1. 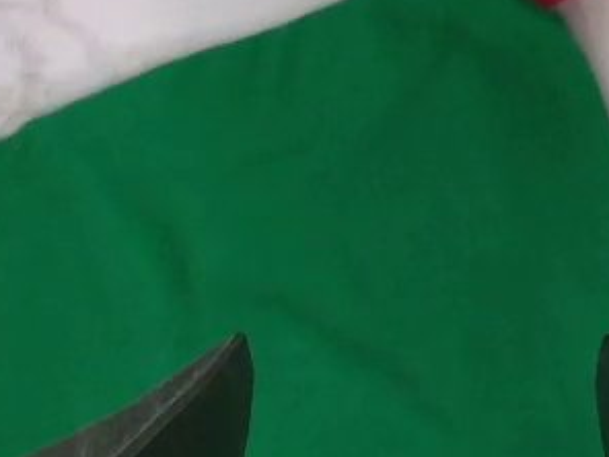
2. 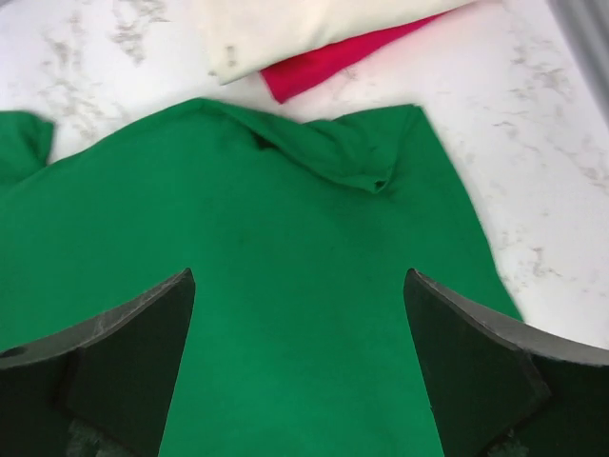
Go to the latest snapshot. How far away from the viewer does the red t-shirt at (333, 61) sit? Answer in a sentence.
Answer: The camera is separated from the red t-shirt at (333, 61) by 32.0 centimetres.
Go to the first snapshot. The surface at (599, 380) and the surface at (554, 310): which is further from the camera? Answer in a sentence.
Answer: Of the surface at (599, 380) and the surface at (554, 310), the camera is farther from the surface at (554, 310).
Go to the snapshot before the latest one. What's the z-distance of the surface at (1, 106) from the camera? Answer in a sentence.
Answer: Looking through the camera, the surface at (1, 106) is about 30.7 centimetres away.
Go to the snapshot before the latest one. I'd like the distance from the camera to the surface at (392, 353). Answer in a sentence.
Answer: As far as I can tell, the surface at (392, 353) is 26.7 centimetres from the camera.
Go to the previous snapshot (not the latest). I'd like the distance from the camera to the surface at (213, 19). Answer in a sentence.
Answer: As far as I can tell, the surface at (213, 19) is 27.8 centimetres from the camera.
